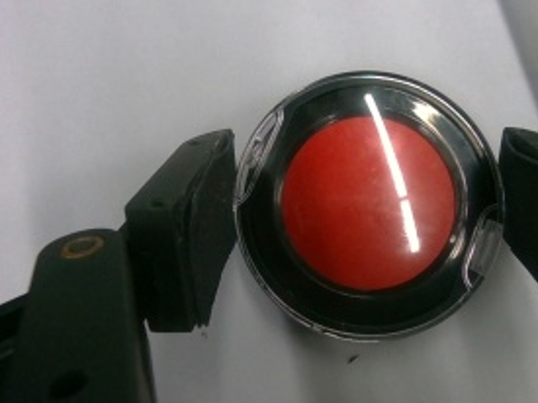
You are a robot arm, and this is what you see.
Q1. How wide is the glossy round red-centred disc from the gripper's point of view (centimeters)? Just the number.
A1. 3.6

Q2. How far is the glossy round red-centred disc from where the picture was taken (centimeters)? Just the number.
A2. 8.9

